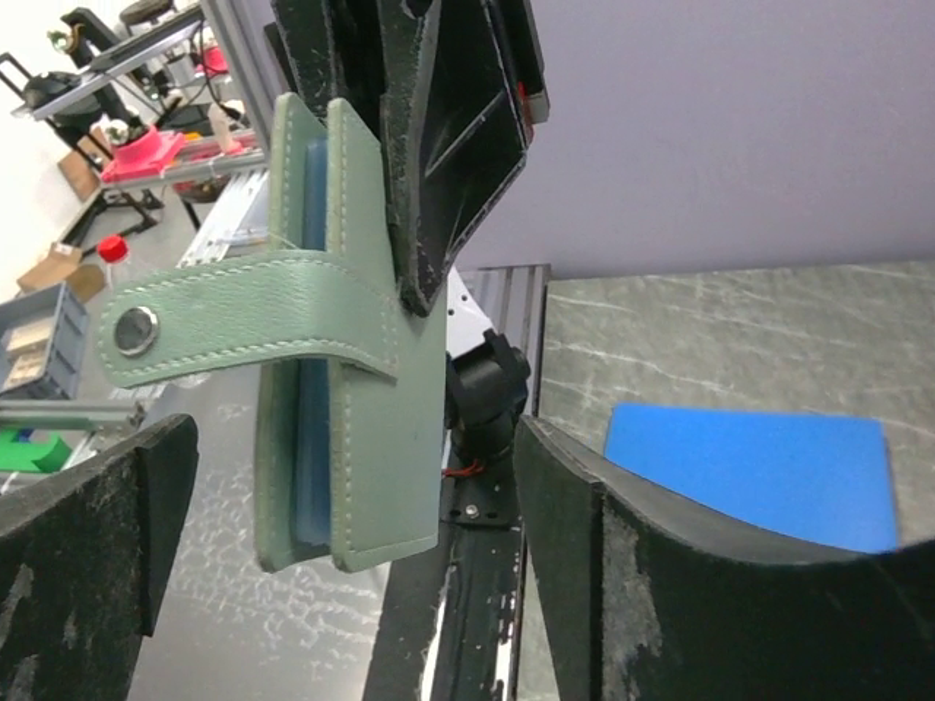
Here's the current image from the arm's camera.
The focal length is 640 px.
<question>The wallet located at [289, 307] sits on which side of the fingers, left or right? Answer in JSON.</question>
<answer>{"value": "left"}</answer>
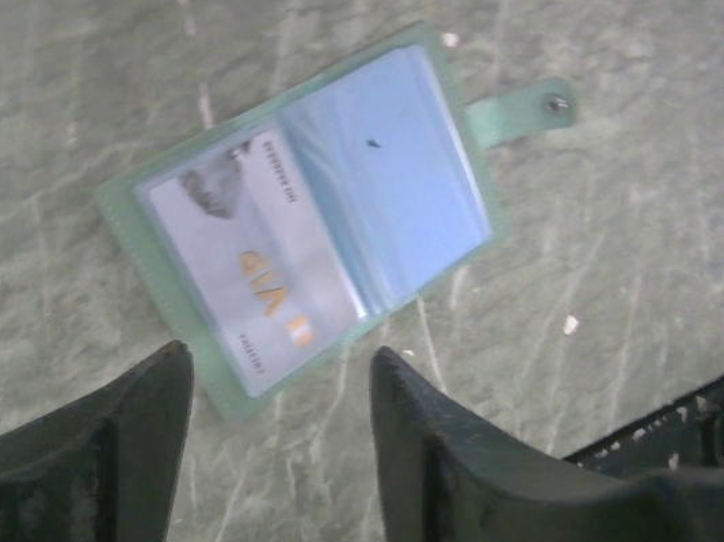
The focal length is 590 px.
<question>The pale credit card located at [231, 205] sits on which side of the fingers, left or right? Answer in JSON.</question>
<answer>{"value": "left"}</answer>
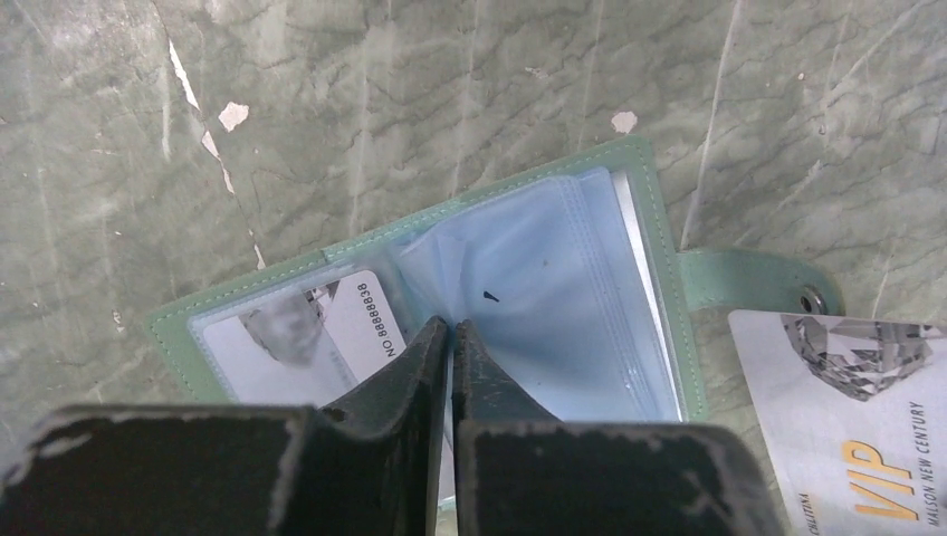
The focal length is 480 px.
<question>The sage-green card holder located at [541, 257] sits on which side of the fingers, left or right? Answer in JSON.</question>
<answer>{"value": "right"}</answer>
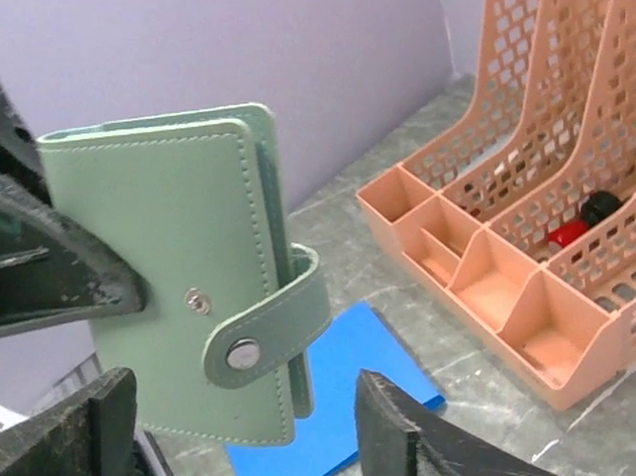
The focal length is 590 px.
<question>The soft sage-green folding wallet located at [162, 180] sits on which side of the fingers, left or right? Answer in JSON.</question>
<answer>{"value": "left"}</answer>
